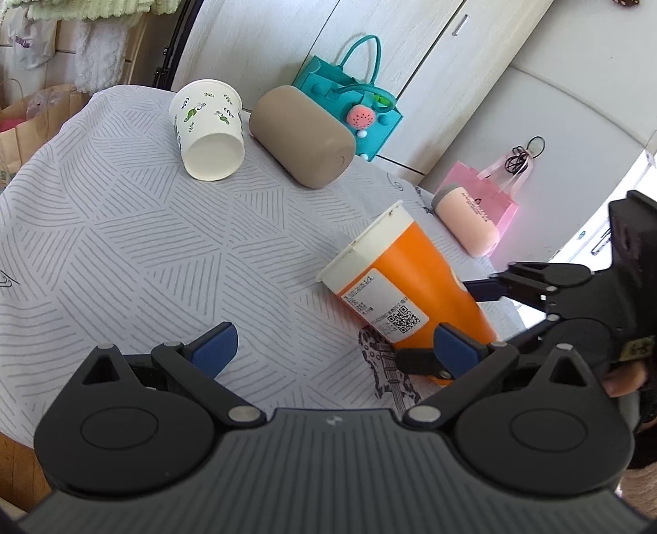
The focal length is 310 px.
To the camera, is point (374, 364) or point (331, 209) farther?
point (331, 209)

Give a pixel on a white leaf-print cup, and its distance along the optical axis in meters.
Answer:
(207,131), 0.207 meters

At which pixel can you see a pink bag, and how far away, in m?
(488,192), 0.897 m

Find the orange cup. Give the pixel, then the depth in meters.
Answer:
(394, 288), 0.183 meters

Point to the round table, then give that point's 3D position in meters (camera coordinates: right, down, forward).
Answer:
(122, 230), at (-0.137, -0.015, 0.167)

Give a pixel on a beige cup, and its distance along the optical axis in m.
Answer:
(302, 137), 0.278 m

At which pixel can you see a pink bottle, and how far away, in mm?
[466, 224], 417 mm

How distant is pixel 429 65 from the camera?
2.816 ft

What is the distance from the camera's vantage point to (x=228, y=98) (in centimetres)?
23.9

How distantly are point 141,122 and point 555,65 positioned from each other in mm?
1250

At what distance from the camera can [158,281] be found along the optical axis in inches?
6.27

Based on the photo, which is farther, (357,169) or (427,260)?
(357,169)

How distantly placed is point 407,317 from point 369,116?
0.668m

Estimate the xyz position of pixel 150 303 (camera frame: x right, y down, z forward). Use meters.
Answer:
(-0.101, 0.028, 0.148)

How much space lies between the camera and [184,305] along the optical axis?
6.27 inches

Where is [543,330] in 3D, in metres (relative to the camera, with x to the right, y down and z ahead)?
(0.116, 0.043, 0.136)

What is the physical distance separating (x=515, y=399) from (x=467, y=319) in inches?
5.73

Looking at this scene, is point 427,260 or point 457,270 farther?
point 457,270

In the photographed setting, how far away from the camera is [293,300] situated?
8.09 inches

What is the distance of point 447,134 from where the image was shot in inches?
43.87

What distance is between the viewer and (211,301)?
171 millimetres

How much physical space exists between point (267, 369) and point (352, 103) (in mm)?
713

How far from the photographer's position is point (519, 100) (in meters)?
0.892
